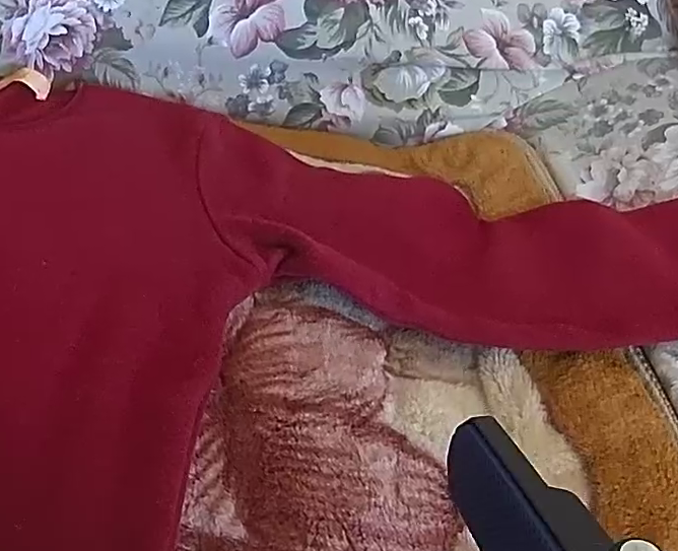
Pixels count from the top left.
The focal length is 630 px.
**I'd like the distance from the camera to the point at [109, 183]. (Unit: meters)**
Approximately 0.336 m.

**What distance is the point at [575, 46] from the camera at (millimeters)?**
Depth: 480 mm.

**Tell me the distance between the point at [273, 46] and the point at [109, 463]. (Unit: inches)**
Just about 13.7 in.

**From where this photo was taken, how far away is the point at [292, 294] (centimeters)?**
Depth: 31.4 cm.

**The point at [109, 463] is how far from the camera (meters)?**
It's 0.205 m away.

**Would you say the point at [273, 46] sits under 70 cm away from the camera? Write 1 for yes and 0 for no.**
1

